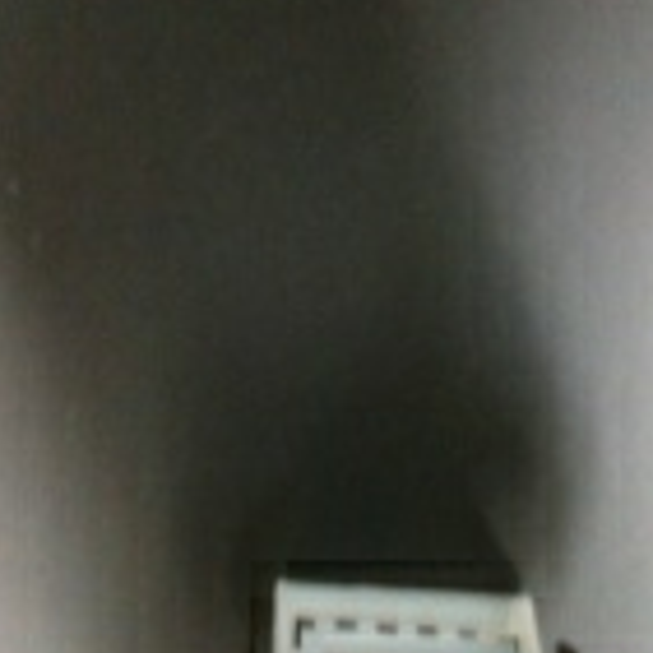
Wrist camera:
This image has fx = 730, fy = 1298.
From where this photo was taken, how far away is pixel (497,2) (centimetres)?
Approximately 6.6 cm
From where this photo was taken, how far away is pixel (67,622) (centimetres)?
Approximately 8.9 cm
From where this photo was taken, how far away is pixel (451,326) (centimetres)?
Approximately 7.7 cm
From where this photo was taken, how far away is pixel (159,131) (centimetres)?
Approximately 6.9 cm
